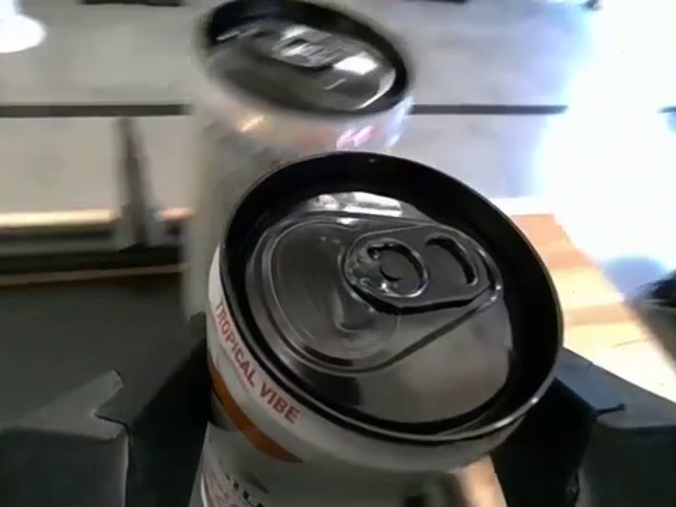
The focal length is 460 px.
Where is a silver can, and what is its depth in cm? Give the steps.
Pixel: (385, 338)
Edge pixels: (208, 327), (560, 338)
Size in the image = √((560 − 208)² + (338 − 327)²) = 352 px
Actual size ≈ 5.4 cm
Depth = focal length × actual size ÷ size in the image = 460 × 5.4 ÷ 352 = 7.1 cm
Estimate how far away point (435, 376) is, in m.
0.066
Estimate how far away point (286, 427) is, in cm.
6.3
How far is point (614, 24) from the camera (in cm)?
294.7
